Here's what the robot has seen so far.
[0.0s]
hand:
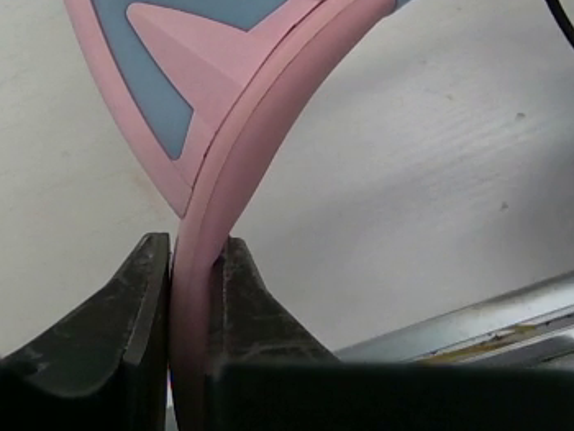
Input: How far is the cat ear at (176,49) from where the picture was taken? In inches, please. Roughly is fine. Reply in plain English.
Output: From the look of it, the cat ear at (176,49) is 5 inches from the camera.
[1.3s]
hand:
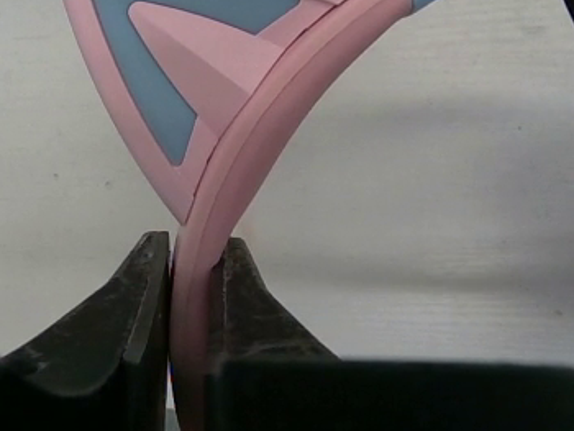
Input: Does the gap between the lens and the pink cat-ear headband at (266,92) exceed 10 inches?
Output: No.
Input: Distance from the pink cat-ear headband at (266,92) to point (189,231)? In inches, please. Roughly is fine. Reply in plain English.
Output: The actual distance between point (189,231) and the pink cat-ear headband at (266,92) is close to 1 inch.
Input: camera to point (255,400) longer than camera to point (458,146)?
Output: No.
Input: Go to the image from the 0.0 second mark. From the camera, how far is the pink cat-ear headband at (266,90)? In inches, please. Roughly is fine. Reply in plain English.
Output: From the lens, the pink cat-ear headband at (266,90) is about 5 inches away.
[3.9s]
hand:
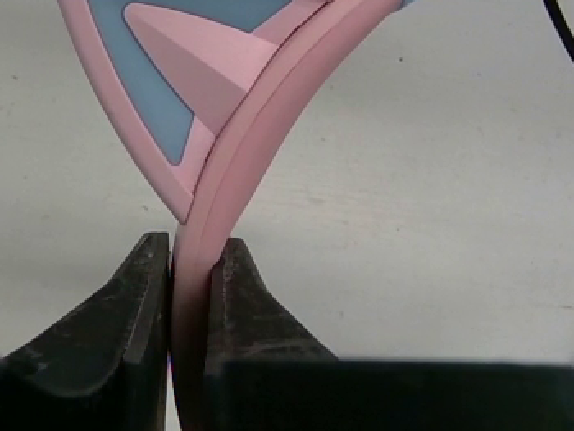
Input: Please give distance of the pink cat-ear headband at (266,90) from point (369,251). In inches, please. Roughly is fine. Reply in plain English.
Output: The distance from the pink cat-ear headband at (266,90) to point (369,251) is 14 inches.
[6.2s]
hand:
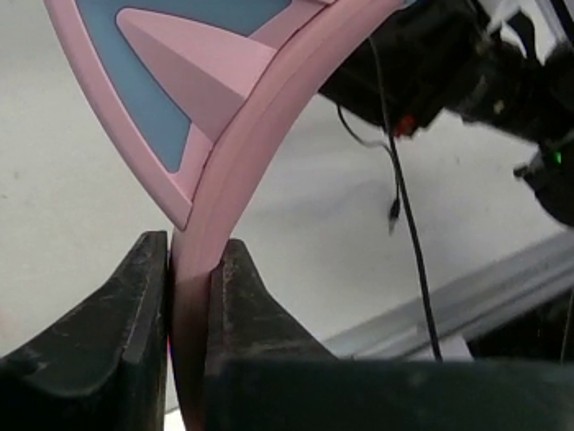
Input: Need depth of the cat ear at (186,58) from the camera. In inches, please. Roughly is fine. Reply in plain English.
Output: Looking through the camera, the cat ear at (186,58) is about 4 inches away.
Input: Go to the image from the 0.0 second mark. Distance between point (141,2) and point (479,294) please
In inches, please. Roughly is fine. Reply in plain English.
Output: The straight-line distance between point (141,2) and point (479,294) is 9 inches.
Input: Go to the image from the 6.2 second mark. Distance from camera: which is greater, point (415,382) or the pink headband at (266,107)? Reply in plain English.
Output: Of point (415,382) and the pink headband at (266,107), the more remote from the camera is the pink headband at (266,107).
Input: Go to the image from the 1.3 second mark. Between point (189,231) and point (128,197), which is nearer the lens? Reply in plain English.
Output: Between point (128,197) and point (189,231), the lens is nearest to point (189,231).
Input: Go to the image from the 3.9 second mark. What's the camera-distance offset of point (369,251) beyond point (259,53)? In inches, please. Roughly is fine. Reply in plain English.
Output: How much farther point (369,251) is than point (259,53) from the camera: 14 inches.
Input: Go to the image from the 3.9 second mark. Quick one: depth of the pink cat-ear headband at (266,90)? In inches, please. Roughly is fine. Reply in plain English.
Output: From where the picture was taken, the pink cat-ear headband at (266,90) is about 4 inches away.
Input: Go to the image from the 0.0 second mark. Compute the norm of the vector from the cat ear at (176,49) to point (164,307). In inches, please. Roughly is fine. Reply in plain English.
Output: The estimated distance from point (164,307) to the cat ear at (176,49) is 2 inches.
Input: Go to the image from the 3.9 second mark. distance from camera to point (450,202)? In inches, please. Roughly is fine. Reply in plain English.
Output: Point (450,202) sits 19 inches from the camera.
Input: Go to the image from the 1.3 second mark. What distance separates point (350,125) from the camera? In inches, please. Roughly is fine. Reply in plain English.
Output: Seen from the camera, point (350,125) lies at a depth of 13 inches.
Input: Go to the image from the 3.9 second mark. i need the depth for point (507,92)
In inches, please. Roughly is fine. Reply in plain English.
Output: The camera is separated from point (507,92) by 20 inches.
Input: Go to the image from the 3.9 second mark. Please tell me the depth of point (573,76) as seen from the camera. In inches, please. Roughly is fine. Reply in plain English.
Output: Seen from the camera, point (573,76) lies at a depth of 20 inches.
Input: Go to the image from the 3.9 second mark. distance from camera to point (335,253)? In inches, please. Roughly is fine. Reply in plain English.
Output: Point (335,253) appears at a camera distance of 18 inches.
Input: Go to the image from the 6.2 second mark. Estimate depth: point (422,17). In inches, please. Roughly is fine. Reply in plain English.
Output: Point (422,17) sits 17 inches from the camera.
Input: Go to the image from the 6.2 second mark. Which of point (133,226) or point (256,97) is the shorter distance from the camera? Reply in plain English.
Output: Looking at point (133,226) and point (256,97), what sits nearer the lens is point (256,97).
